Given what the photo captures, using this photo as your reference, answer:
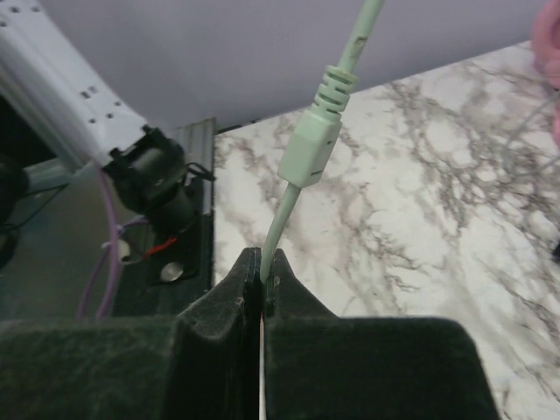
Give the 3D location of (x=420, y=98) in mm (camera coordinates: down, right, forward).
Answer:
(-193, 233, 576)

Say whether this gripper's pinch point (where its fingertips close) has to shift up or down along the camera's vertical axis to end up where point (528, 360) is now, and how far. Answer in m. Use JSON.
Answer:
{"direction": "down", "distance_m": 0.102}

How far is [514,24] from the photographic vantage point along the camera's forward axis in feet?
2.117

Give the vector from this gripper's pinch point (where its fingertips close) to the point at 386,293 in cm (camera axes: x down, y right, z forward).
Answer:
(6.4, 11.2, 20.2)

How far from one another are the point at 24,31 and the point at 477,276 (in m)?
0.509

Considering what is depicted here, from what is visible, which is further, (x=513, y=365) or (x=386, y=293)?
(x=386, y=293)

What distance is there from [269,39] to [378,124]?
0.251 metres

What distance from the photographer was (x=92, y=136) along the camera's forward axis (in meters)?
0.364

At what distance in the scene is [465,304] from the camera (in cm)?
32.3

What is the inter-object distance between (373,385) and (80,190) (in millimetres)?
720

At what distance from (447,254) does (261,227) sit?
0.228 m

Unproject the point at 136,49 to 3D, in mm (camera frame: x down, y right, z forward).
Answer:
(-287, -258, 597)

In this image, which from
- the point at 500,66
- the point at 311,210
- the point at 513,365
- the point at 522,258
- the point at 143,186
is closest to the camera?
the point at 513,365

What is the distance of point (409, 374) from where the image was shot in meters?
0.030

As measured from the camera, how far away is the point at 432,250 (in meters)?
0.372

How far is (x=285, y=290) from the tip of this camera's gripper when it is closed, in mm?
54

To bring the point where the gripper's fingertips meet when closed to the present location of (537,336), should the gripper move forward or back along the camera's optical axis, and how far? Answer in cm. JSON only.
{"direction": "forward", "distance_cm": 14.1}

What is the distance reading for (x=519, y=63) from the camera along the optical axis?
57.4 cm

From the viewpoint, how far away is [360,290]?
1.186 ft

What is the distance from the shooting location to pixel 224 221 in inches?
19.16

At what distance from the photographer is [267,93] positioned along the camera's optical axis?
682mm

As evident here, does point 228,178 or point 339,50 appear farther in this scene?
point 339,50

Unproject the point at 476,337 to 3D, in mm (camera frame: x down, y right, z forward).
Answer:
(111, 172, 301)

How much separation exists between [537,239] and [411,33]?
46.0 centimetres

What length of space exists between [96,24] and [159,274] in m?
0.437

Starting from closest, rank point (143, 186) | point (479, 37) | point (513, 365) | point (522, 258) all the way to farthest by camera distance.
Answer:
point (513, 365), point (522, 258), point (143, 186), point (479, 37)

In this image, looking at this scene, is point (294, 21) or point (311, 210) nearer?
point (311, 210)
